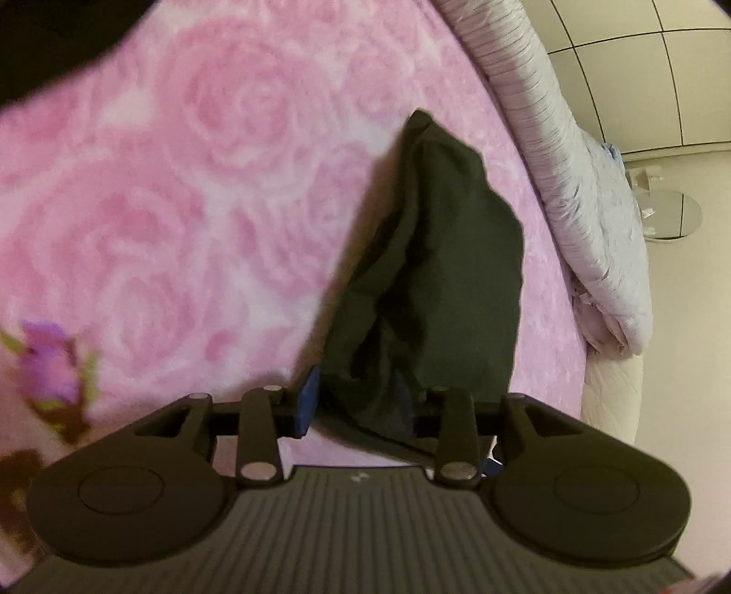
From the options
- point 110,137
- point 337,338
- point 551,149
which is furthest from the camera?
point 551,149

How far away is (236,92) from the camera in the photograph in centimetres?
15.3

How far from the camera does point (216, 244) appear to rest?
14.7cm

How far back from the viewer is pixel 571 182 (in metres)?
0.592

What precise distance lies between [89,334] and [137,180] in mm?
67

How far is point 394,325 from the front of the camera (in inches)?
7.73

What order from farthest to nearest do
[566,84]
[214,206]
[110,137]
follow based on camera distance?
[566,84] > [214,206] > [110,137]

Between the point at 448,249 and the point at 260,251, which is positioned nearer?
the point at 260,251

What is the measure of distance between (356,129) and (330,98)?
3.2 cm

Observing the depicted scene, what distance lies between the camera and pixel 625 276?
0.766 meters

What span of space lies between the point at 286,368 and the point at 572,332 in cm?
100.1

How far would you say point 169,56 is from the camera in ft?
0.391

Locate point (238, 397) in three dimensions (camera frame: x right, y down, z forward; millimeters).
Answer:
(-59, 45, 150)

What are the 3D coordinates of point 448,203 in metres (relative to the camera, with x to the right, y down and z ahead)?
(0.060, -0.069, 0.226)

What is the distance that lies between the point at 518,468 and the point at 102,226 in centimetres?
15.6

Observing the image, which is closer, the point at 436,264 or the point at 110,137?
the point at 110,137

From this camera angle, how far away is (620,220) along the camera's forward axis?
2.774 ft

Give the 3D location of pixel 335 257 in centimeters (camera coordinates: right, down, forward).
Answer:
(-1.7, -2.8, 20.9)

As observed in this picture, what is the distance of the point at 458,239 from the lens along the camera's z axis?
231mm

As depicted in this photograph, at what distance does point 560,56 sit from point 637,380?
1597 mm

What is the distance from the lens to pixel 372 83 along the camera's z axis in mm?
249

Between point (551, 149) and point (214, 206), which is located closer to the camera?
point (214, 206)

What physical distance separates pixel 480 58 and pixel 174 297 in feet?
1.851
